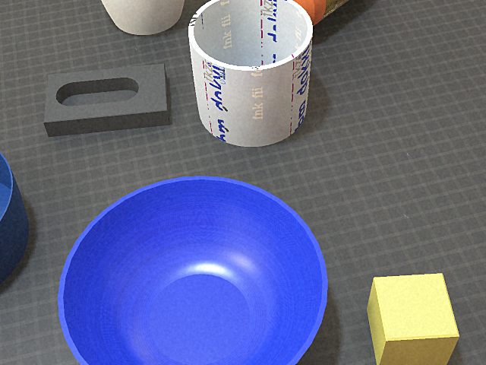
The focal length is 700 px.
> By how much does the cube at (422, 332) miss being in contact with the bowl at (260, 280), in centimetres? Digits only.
3.0
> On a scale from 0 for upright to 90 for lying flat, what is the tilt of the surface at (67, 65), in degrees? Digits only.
90
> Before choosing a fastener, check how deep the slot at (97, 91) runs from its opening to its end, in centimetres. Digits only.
1.4
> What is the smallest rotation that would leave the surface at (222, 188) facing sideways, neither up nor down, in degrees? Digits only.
20
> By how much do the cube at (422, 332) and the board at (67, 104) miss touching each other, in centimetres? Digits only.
21.0
